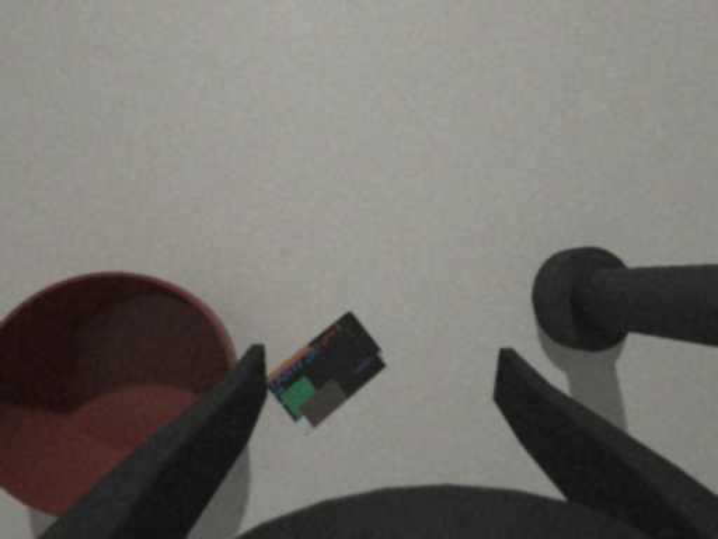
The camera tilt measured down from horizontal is 80°.
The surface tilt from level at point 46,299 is 84°.
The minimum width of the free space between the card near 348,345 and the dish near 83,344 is 22 millimetres.
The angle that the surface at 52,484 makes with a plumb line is 6°.
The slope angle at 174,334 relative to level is 0°.
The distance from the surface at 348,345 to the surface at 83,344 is 188 millimetres.
